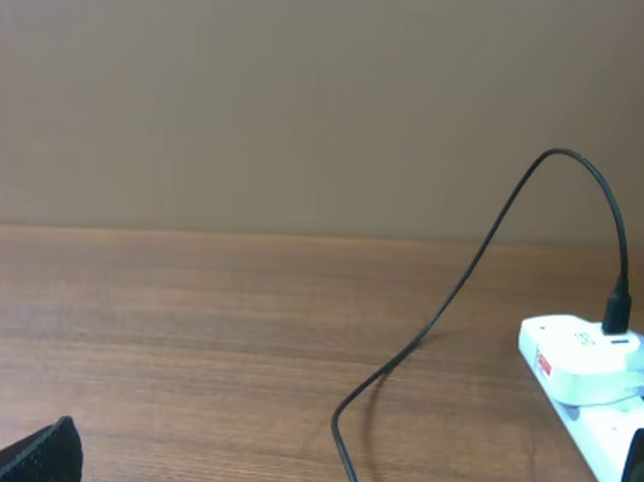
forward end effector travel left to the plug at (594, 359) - 20.7cm
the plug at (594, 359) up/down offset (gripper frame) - Down by 12.9cm
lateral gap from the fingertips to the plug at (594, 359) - Right by 14.3cm
